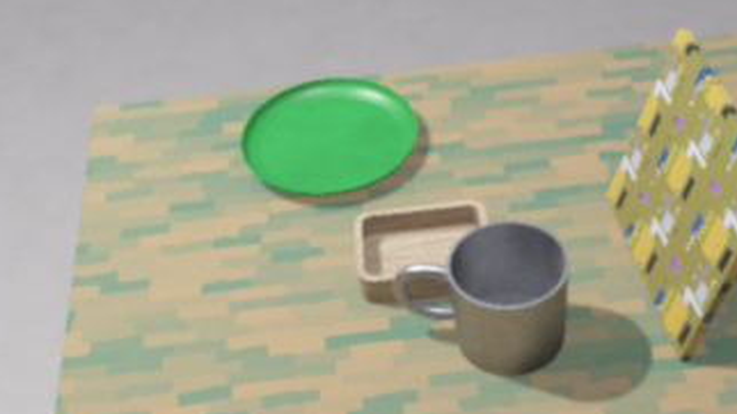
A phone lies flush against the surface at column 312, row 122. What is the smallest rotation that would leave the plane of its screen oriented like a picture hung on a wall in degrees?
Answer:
90°
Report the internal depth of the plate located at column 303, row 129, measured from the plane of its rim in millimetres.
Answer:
11 mm
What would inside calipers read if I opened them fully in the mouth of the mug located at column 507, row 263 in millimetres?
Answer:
78 mm
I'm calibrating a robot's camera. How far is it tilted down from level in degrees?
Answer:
43°
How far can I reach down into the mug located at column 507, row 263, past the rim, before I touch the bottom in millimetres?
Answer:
67 mm
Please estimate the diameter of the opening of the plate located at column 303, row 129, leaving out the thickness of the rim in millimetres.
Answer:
145 mm
